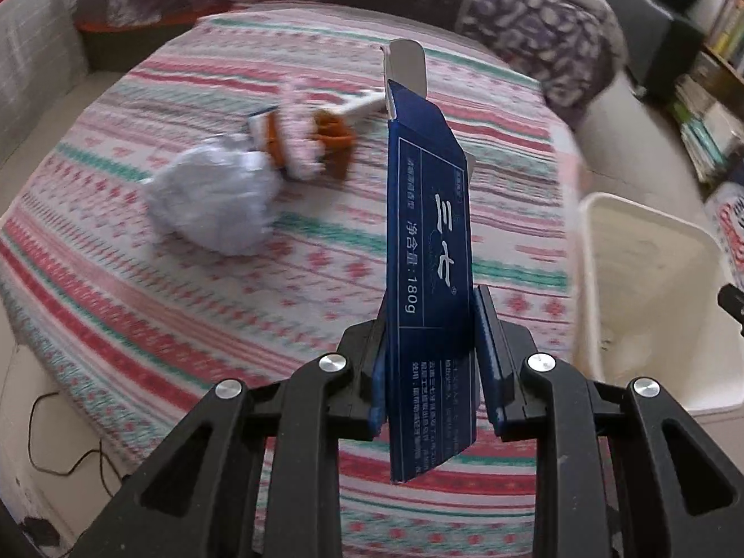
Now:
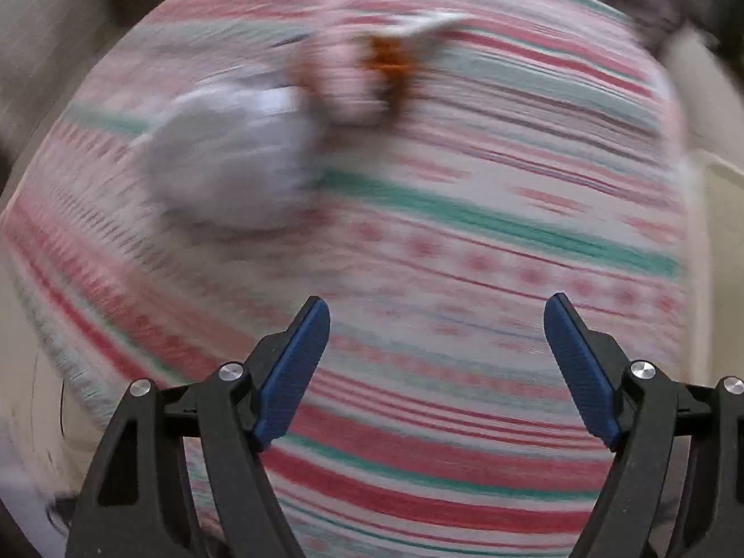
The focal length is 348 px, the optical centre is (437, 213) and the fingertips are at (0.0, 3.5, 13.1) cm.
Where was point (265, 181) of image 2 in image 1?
[245, 219]
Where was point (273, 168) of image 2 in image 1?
[251, 209]
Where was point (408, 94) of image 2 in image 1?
[351, 159]
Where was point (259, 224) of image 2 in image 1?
[238, 251]
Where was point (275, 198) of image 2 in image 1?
[252, 232]
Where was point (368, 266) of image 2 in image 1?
[319, 283]
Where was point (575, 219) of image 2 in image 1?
[475, 248]
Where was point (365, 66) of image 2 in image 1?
[320, 138]
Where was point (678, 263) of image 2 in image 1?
[560, 278]
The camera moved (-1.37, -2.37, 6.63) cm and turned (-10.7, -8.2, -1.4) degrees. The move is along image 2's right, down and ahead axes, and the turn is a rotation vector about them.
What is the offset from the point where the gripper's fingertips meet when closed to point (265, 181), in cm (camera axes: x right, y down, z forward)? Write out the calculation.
In image 1: (245, 219)
Lens distortion: too large to triangulate
Depth by eye ≈ 14.1 cm
Right of the camera ≈ -7.7 cm
Down from the camera ≈ -1.4 cm
Offset = (right, down, depth) − fingertips = (-7.7, -1.4, 14.1) − (0.0, 3.5, 13.1) = (-7.7, -4.9, 1.0) cm
If I closed now, would that point be between the fingertips? no
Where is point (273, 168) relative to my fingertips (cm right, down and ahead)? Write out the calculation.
In image 1: (251, 209)
Lens distortion: too large to triangulate
Depth by eye ≈ 14.2 cm
Right of the camera ≈ -7.3 cm
Down from the camera ≈ -2.0 cm
Offset = (right, down, depth) − fingertips = (-7.3, -2.0, 14.2) − (0.0, 3.5, 13.1) = (-7.3, -5.5, 1.1) cm
If I closed now, would that point be between the fingertips? no
